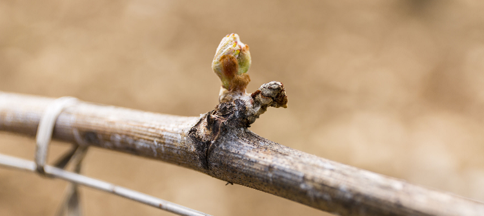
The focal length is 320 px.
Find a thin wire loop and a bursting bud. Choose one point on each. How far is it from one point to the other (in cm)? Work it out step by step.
Thin wire loop: at (48, 130), depth: about 7.4 cm
Bursting bud: at (232, 64), depth: about 5.4 cm
Gap in the image plane: about 4.5 cm
Depth gap = 7.4 - 5.4 = 2.0 cm
Straight-line distance = sqrt(gap in the image plane^2 + depth gap^2) = sqrt(4.5^2 + 2.0^2) = 4.9 cm
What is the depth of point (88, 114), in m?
0.072
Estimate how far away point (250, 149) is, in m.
0.049
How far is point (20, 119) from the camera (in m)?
0.080
